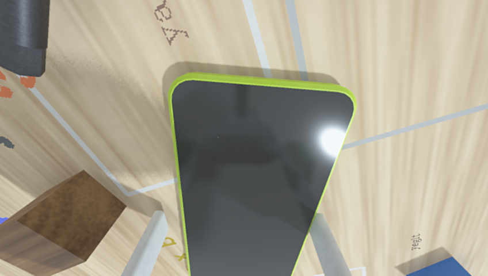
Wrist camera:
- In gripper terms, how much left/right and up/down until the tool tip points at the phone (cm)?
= right 0.7, up 4.2
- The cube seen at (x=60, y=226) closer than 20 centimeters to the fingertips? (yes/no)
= yes
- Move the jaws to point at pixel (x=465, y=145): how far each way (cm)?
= right 11.1, up 4.9
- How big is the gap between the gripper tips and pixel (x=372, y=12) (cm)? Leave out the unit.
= 11.2
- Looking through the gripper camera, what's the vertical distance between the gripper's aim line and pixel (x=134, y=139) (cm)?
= up 5.2
